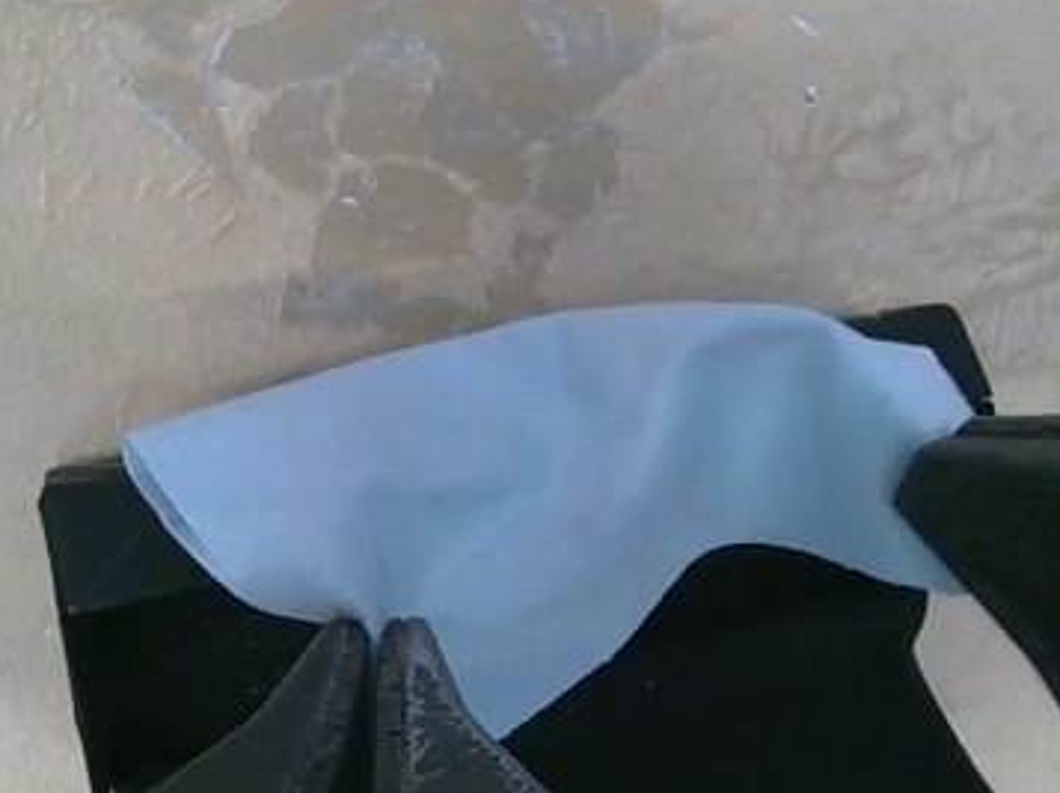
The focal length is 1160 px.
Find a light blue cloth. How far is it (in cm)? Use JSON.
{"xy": [515, 485], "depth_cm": 16.0}
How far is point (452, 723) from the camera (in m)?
0.104
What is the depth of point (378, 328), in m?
0.205
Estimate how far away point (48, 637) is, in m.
0.193
